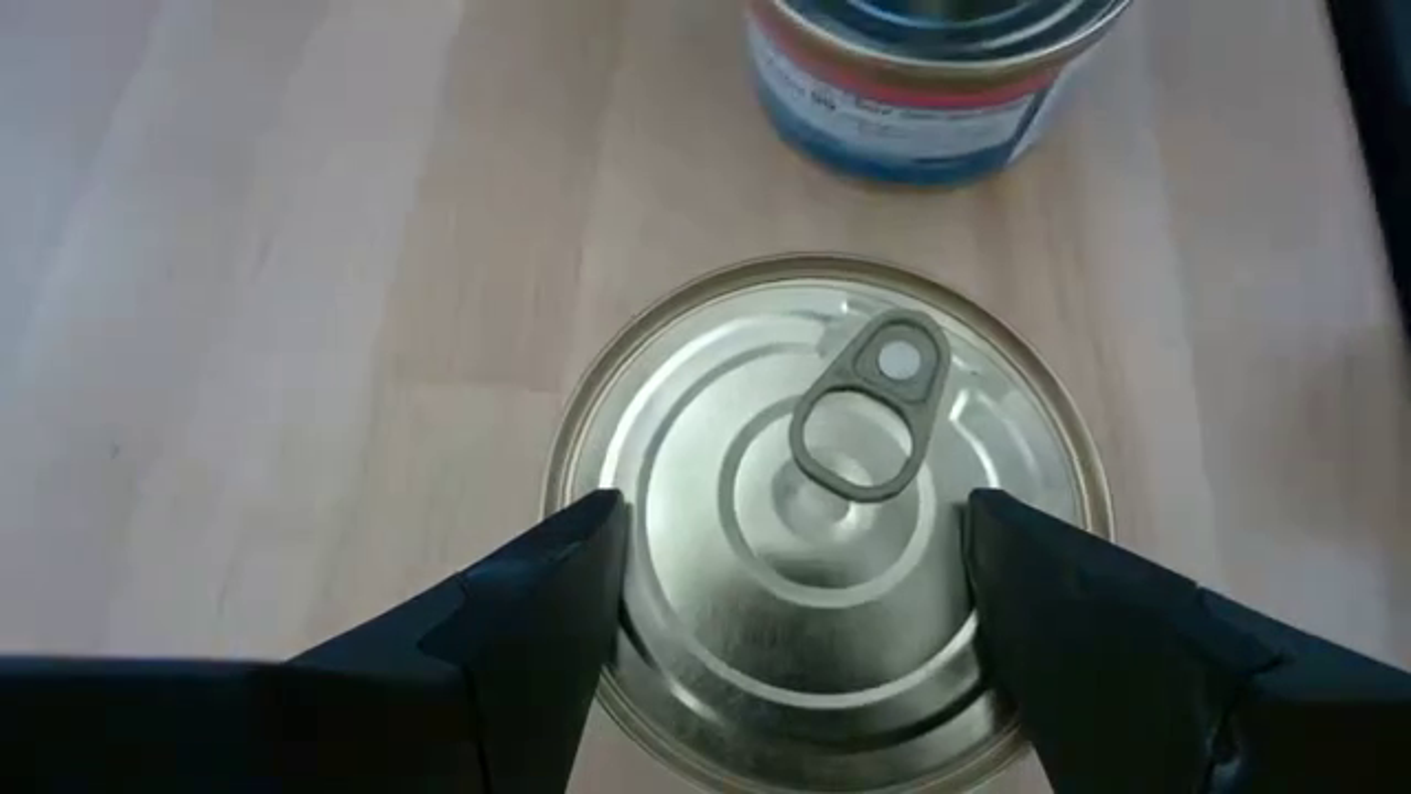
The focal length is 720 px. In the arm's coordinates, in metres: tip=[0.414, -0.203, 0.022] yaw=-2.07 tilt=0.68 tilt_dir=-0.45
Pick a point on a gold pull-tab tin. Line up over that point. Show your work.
Gold pull-tab tin: pixel (836, 519)
Spot straight below the gripper: (777, 529)
Offset right in the image: about 0.009 m
Offset up in the image: about 0.000 m
Image right, in the arm's axes = (cos(yaw), sin(yaw)) = (cos(-2.07), sin(-2.07)) = (-0.479, -0.878)
Image up, in the arm's axes = (-sin(yaw), cos(yaw)) = (0.878, -0.479)
Move = offset right * image right + offset up * image up = 0.009 * (-0.479, -0.878) + 0.000 * (0.878, -0.479) = (-0.004, -0.008) m
Goal = tip + move = (0.414, -0.203) + (-0.004, -0.008) = (0.410, -0.211) m
Distance to move = sqrt((-0.004)^2 + (-0.008)^2) = 0.009 m
Lined up to begin with (within 0.02 m)? 0.009 < 0.02, so yes
